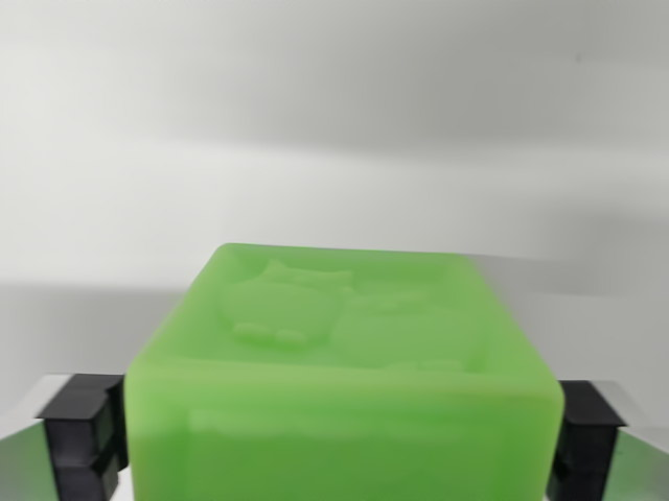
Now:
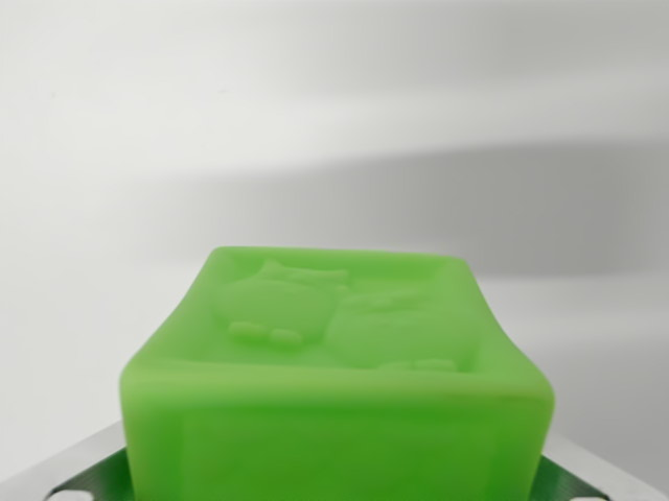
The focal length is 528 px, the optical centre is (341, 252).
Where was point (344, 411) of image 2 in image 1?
moved
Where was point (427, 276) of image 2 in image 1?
moved
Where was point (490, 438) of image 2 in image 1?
moved
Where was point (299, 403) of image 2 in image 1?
moved
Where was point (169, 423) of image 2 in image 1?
moved
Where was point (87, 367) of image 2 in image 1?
out of view
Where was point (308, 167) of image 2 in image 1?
out of view
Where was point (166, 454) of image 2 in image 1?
moved
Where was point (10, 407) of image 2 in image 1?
out of view
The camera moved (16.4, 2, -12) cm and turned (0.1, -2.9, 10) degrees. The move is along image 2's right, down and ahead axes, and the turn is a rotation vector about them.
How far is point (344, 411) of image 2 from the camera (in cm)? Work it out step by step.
Same point in image 1: it moved, so can't triangulate
Estimated depth ≈ 7.0 cm
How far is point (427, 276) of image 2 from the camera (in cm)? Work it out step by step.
Same point in image 1: it moved, so can't triangulate
Estimated depth ≈ 10.1 cm
